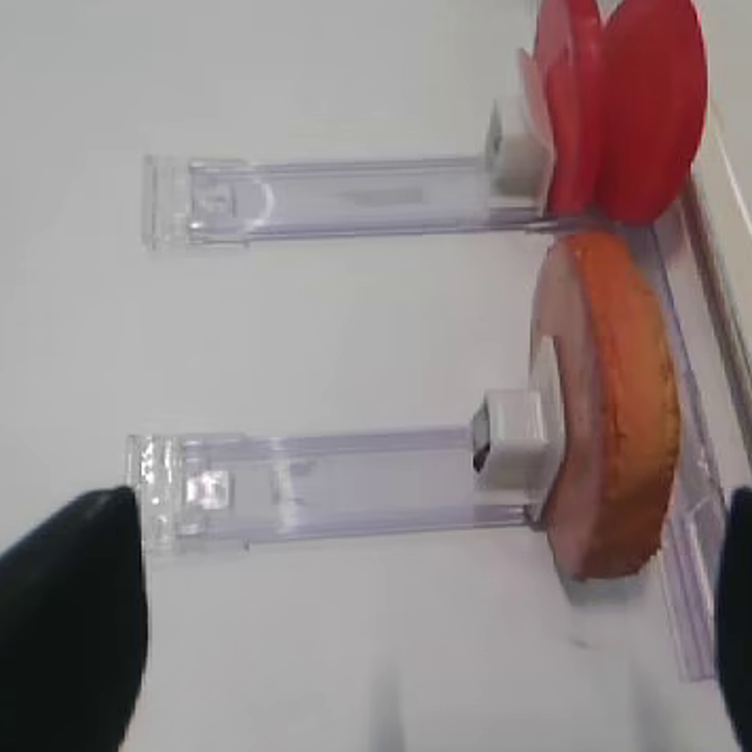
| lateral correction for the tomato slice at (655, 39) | Right. |
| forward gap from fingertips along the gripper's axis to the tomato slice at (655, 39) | 232 mm. |
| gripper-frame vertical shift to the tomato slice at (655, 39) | Up by 24 mm. |
